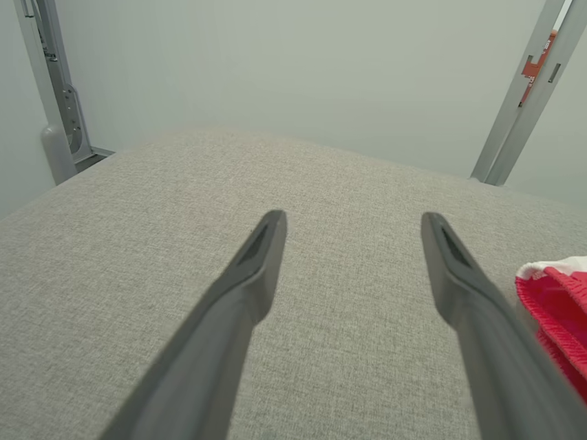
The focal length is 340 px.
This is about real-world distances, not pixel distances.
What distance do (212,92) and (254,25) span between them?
18.0 cm

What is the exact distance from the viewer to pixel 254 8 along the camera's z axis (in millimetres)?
639

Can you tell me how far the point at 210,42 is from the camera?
2.312 ft

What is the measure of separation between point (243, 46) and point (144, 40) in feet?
0.756

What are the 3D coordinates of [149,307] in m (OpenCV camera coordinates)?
(-0.089, 0.055, 0.225)

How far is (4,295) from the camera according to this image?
232 millimetres

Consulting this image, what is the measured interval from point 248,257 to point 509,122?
2.302ft

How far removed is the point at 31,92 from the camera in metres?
0.619

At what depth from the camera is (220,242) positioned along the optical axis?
0.272 meters

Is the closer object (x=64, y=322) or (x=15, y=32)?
(x=64, y=322)

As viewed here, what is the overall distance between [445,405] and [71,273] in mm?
252

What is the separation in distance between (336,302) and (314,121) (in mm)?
570

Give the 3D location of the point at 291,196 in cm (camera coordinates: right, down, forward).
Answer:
(-0.1, -2.3, 32.6)

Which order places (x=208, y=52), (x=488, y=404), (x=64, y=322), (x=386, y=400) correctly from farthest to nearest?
(x=208, y=52), (x=64, y=322), (x=386, y=400), (x=488, y=404)

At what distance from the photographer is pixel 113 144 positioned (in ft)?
3.087

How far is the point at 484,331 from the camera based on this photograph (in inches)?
2.53

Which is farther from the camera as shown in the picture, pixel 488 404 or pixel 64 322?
pixel 64 322

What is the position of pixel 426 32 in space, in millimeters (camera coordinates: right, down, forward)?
(239, -340, 563)

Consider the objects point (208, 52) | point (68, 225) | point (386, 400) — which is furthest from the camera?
point (208, 52)

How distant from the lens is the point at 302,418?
176 mm

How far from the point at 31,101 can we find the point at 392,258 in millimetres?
687

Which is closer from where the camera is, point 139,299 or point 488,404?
point 488,404

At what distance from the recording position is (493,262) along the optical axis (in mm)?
266
